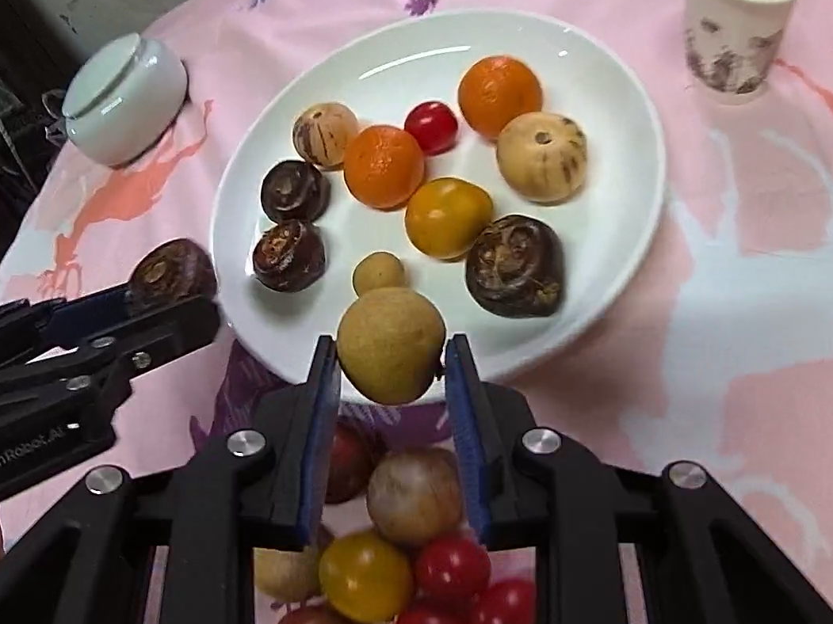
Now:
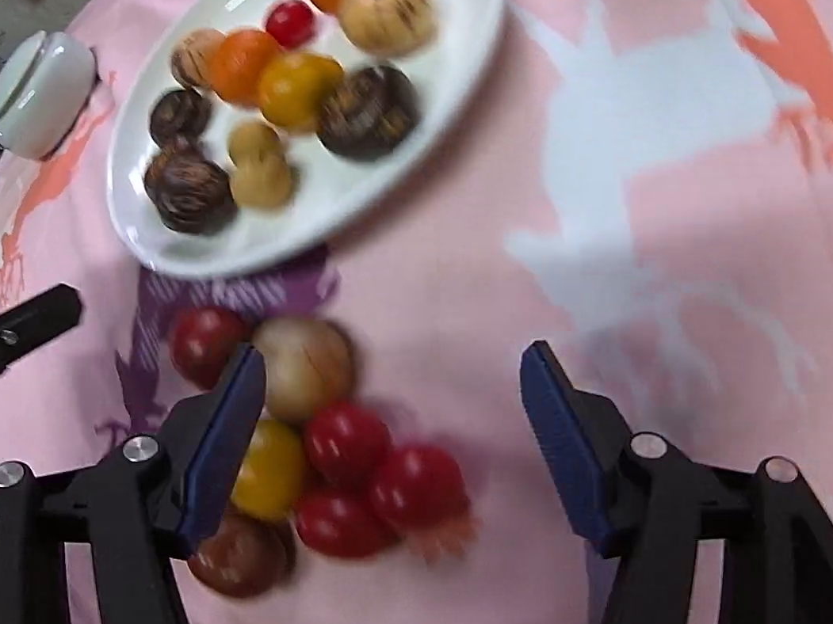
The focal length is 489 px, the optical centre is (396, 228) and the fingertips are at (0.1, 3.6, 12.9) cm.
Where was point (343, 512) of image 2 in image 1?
out of view
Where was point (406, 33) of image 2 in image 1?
[564, 187]
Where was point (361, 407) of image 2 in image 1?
[470, 541]
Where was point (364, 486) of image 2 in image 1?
[464, 608]
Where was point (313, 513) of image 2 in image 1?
out of view
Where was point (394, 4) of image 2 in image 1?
[560, 157]
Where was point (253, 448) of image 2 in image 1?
[360, 560]
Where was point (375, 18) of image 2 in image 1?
[539, 166]
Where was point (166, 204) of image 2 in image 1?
[277, 291]
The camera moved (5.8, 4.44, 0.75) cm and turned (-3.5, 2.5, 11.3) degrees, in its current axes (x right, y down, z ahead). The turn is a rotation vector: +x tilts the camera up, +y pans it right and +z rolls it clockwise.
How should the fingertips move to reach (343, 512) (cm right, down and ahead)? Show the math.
Match in image 1: out of view, so can't triangulate
Depth ≈ 14.3 cm
Right of the camera ≈ -1.8 cm
Down from the camera ≈ 9.5 cm
Offset = (right, down, depth) − fingertips = (-1.8, 9.5, 14.3) − (0.1, 3.6, 12.9) = (-1.9, 5.9, 1.4) cm
Between the fingers? no
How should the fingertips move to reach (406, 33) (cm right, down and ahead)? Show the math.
Match in image 1: (564, 187)
Lens distortion: small
With the camera's turn undone = (564, 187) rotated by (3.5, -2.5, -11.3) degrees = (528, 128)
Parallax in x = 528 − 406 = 122 px
Pixels from centre = 528 − 396 = 132 px
Depth = (focal length × move right − pixels from centre × move ahead) ÷ parallax = (489 × 5.8 − 132 × 0.75) ÷ 122 = (2836.2 − 99) ÷ 122 = 2737.2 ÷ 122 = 22.4 cm
Right of the camera ≈ 0.5 cm
Down from the camera ≈ -9.5 cm
Offset = (right, down, depth) − fingertips = (0.5, -9.5, 22.4) − (0.1, 3.6, 12.9) = (0.4, -13.1, 9.5) cm
Between the fingers? no
